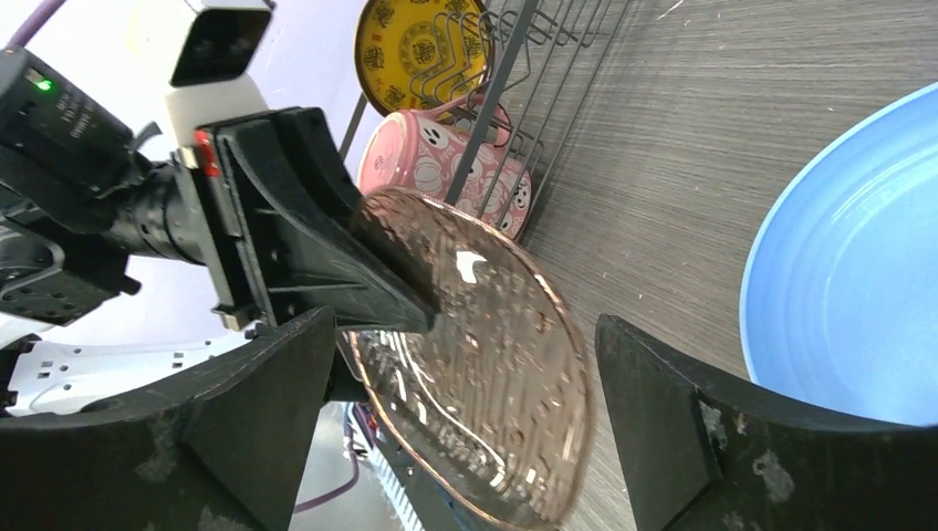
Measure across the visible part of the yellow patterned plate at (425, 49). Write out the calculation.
True size ≈ 13.9 cm
Opposite edges: (355, 57), (488, 57)
Size in pixels = 488 − 355 = 133 px
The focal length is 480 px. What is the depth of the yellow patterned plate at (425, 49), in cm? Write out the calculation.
Distance from the camera = focal length × true size ÷ size in pixels = 480 × 13.9 ÷ 133 = 50.2 cm
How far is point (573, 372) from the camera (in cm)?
15.6
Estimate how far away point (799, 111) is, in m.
0.269
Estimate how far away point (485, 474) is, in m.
0.210
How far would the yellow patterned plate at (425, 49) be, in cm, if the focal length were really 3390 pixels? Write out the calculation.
Distance from the camera = focal length × true size ÷ size in pixels = 3390 × 13.9 ÷ 133 = 354.3 cm
